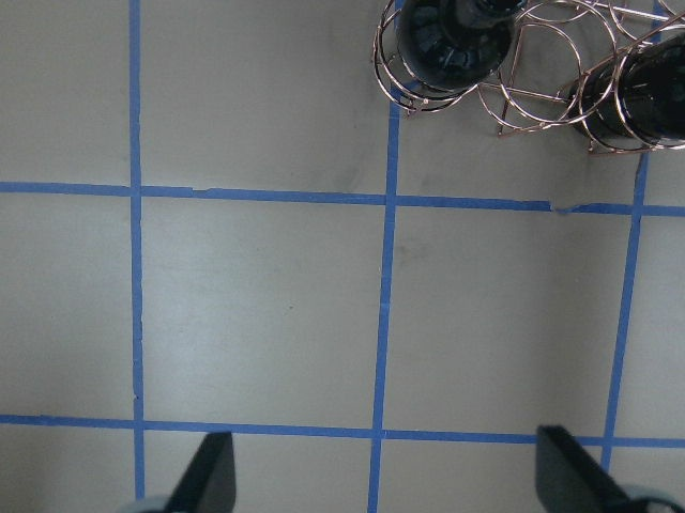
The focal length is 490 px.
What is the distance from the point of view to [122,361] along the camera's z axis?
49.5 centimetres

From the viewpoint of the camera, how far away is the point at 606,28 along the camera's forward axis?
44.9cm

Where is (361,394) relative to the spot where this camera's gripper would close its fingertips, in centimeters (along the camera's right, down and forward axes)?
(0.2, 8.3, 34.0)

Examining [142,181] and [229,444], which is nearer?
[229,444]

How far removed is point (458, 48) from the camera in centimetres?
28.6

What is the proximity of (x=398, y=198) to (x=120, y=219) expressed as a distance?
268 millimetres

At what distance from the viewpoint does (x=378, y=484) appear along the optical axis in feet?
1.686

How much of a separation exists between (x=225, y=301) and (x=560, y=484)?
39.9 cm

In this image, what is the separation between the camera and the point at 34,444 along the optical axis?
0.508 meters

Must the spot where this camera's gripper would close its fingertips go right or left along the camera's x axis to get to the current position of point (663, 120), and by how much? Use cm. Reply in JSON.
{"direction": "right", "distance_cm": 19.2}

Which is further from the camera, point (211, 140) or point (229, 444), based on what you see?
point (211, 140)

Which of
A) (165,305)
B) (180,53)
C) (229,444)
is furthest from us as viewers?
(165,305)

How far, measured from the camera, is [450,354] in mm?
494

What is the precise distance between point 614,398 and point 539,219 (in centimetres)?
20.1

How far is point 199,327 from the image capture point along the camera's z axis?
0.490m

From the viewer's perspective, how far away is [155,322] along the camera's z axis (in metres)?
0.489

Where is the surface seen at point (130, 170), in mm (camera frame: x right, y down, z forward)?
(-207, -79, 468)

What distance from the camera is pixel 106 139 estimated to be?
1.523 feet

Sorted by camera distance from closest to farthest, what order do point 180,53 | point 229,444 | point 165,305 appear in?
point 229,444, point 180,53, point 165,305

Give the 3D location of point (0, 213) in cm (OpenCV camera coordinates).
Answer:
(-33.6, -3.9, 47.4)

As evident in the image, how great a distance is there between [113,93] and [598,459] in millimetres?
601

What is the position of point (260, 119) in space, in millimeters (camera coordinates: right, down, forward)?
(-82, -126, 462)

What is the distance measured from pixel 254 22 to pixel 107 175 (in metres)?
0.198

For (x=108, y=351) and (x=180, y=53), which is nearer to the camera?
(x=180, y=53)

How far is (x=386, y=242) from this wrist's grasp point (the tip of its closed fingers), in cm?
32.7

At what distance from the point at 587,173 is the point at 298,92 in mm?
283

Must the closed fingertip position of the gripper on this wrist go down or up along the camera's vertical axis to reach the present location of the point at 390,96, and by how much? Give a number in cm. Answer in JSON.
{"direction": "up", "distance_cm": 19.1}
